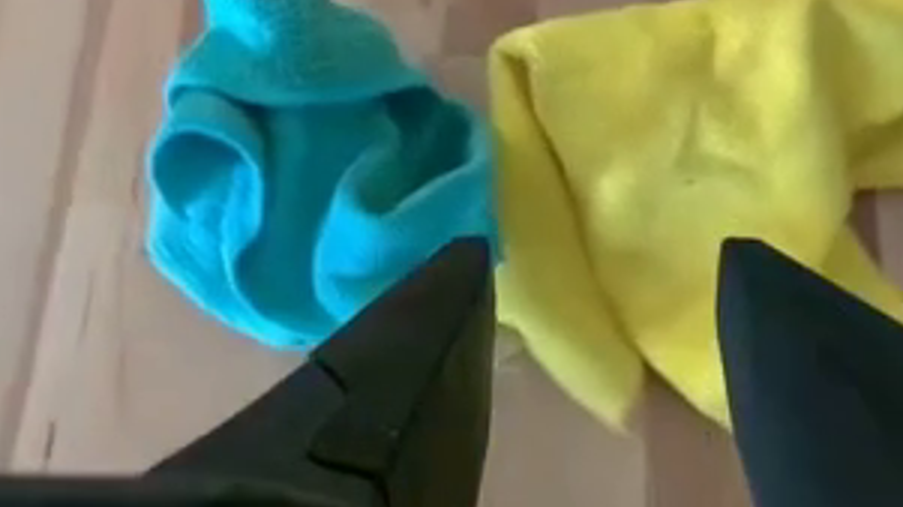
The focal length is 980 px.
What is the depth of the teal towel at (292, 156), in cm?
34.0
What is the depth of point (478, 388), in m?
0.090
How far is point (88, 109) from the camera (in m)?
0.392
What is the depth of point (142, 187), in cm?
37.9
